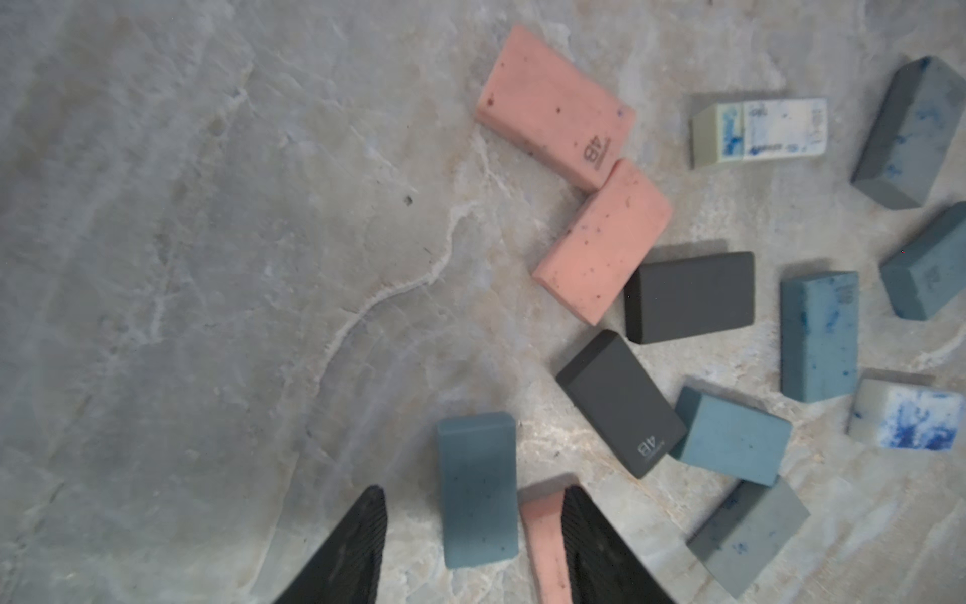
### Hey, is the pink eraser at pixel (542, 537) off to the right of your fingertips? Reply YES or NO.
YES

### Along the camera's axes, how far is it from the pink eraser at pixel (542, 537) to the teal eraser at pixel (479, 523) in each of left/right, up/down and forward/back? (Unit: meters)
left by 0.021; up by 0.007; back by 0.005

